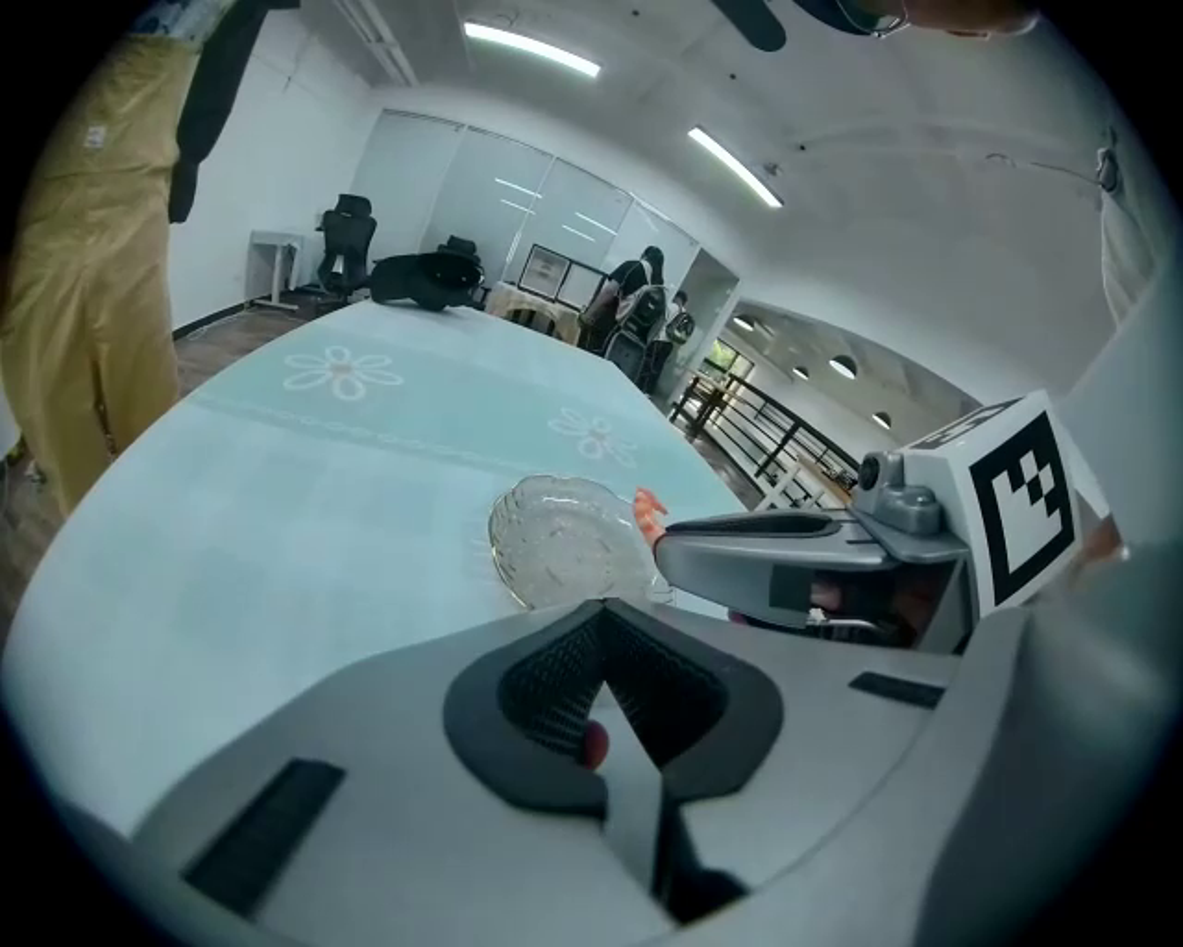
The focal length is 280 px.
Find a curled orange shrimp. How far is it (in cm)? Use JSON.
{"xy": [647, 504], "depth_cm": 15.7}
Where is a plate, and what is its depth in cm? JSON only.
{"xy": [568, 544], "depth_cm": 21.8}
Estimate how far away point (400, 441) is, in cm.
23.5
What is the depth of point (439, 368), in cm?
38.1
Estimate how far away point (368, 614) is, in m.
0.119
